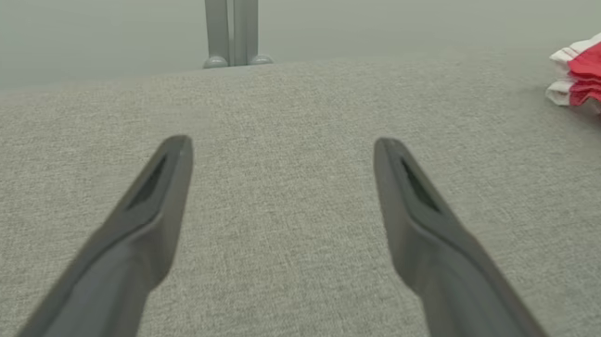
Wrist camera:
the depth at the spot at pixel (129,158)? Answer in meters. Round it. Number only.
0.26
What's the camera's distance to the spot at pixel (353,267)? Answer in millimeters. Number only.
210
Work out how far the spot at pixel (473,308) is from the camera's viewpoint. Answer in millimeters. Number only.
74
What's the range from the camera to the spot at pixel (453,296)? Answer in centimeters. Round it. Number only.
8
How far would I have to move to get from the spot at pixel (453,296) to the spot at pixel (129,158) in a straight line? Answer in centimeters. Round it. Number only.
22
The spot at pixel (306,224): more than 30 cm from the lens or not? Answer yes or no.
no
